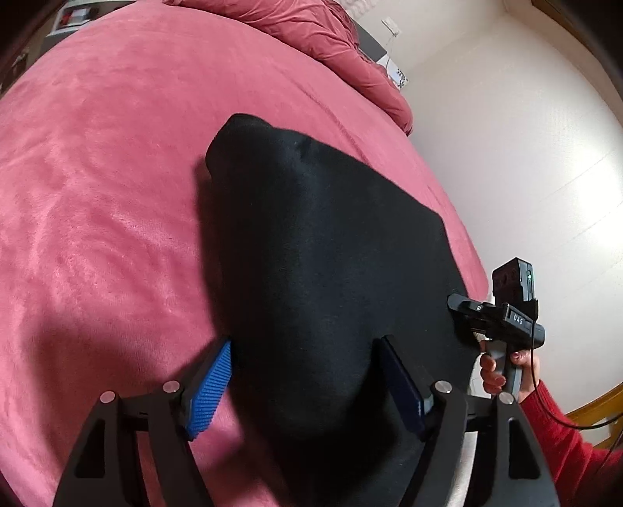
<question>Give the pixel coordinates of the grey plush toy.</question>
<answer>Grey plush toy not found.</answer>
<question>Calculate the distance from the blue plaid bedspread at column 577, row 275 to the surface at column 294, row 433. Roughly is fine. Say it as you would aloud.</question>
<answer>No blue plaid bedspread in this image.</answer>
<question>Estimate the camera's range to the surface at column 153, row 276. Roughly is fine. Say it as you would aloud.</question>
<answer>Eleven centimetres.</answer>
